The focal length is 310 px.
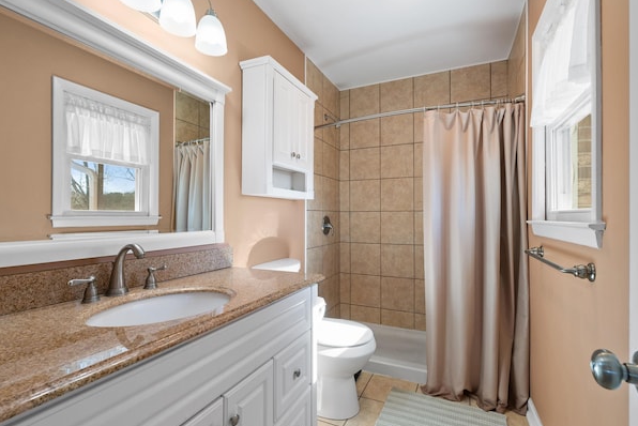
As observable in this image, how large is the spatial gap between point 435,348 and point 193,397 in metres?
1.65

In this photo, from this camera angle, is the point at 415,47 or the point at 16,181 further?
the point at 415,47

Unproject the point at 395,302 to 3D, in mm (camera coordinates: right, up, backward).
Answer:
(715, -835, -2851)

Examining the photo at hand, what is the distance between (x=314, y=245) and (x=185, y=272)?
1.29m

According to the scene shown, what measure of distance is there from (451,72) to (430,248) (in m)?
1.66

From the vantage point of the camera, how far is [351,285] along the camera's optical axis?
120 inches

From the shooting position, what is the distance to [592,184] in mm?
889

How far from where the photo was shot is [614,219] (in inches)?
31.3

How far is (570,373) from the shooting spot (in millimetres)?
1147

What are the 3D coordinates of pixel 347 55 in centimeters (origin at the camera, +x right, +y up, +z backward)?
(23, 126, -247)

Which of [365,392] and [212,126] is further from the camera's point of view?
[365,392]

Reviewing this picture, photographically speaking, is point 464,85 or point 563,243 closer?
point 563,243

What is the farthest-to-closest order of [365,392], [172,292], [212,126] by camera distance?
[365,392], [212,126], [172,292]

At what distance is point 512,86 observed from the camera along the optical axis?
2283 mm

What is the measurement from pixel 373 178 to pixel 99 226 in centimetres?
229

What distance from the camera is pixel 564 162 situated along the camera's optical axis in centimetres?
145

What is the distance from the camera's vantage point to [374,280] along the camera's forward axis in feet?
9.66

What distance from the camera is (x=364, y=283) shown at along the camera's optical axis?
299 centimetres

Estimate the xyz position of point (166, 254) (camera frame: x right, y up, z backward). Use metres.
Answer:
(-0.65, -0.18, -1.32)

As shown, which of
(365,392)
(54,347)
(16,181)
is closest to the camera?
(54,347)

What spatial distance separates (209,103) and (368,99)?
6.13 ft

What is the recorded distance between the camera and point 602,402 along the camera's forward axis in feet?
2.90

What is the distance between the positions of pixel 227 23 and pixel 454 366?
2411mm
